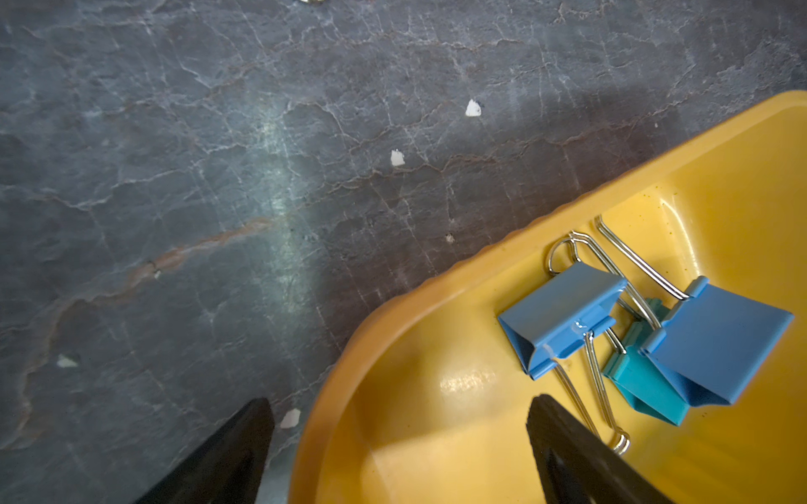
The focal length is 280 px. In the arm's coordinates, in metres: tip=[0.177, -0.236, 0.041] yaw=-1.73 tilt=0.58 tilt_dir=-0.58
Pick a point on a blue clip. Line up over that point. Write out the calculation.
Blue clip: pixel (547, 322)
Spot straight below the gripper: (382, 375)
Offset right in the image ~ 0.067 m
Offset up in the image ~ 0.022 m
Image right, in the arm's axes = (cos(yaw), sin(yaw)) = (cos(-1.73), sin(-1.73)) = (-0.159, -0.987)
Image up, in the arm's axes = (-sin(yaw), cos(yaw)) = (0.987, -0.159)
Move = offset right * image right + offset up * image up = 0.067 * (-0.159, -0.987) + 0.022 * (0.987, -0.159) = (0.011, -0.070) m
Target = tip + move = (0.177, -0.236) + (0.011, -0.070) = (0.188, -0.306) m
Distance to move = sqrt(0.011**2 + (-0.070)**2) = 0.071 m
Lined up before moving (within 0.02 m)? 0.071 >= 0.02, so no
